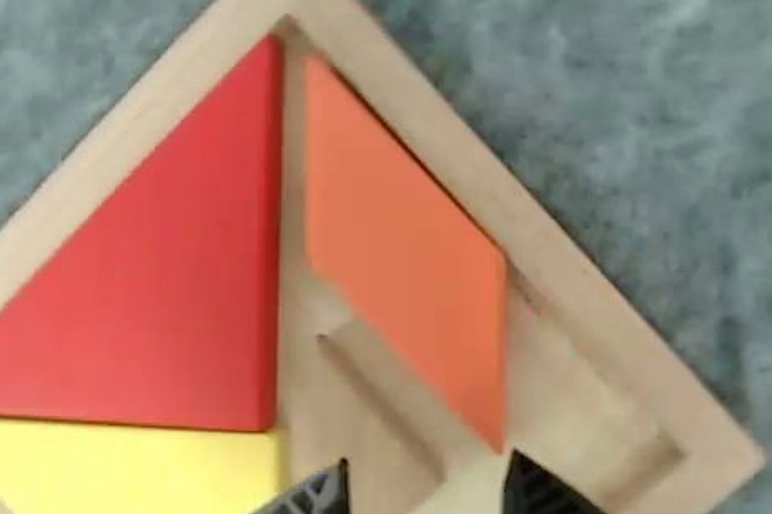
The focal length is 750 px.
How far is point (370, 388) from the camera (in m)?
0.146
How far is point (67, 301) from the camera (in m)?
0.143
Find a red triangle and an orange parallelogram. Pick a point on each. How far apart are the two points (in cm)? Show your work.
Red triangle: pixel (152, 276), depth ≈ 14.0 cm
Orange parallelogram: pixel (401, 243), depth ≈ 13.6 cm
Gap across the image ≈ 4.7 cm
Depth gap = 14.0 - 13.6 = 0.4 cm
Total distance = sqrt(gap across the image^2 + depth gap^2) = sqrt(4.7^2 + 0.4^2) = 4.7 cm
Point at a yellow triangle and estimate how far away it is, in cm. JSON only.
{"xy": [118, 501], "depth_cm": 14.7}
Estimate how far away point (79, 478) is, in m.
0.148
